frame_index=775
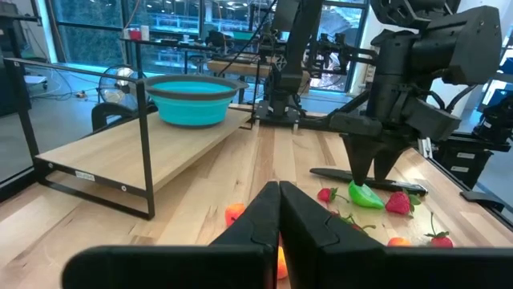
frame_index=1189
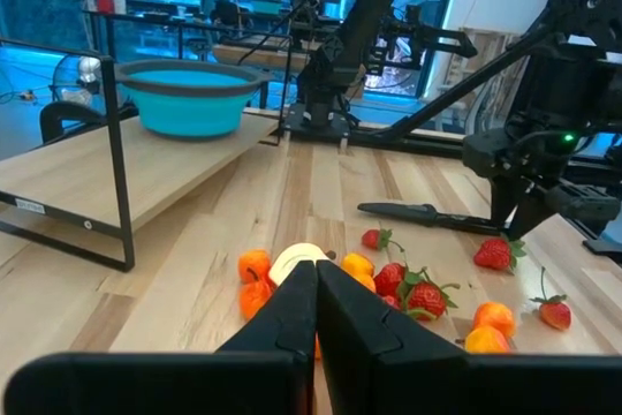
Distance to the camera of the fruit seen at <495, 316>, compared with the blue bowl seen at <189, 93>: closer.
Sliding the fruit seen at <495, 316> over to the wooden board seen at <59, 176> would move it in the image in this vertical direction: up.
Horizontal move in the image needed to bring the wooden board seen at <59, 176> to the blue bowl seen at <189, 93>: right.
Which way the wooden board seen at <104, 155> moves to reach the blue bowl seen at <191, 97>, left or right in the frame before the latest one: right.
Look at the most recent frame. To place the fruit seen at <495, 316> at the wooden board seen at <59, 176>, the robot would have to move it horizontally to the left in the image.
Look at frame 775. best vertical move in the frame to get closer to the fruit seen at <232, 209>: down
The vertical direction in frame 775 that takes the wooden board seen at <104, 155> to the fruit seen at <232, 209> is down.
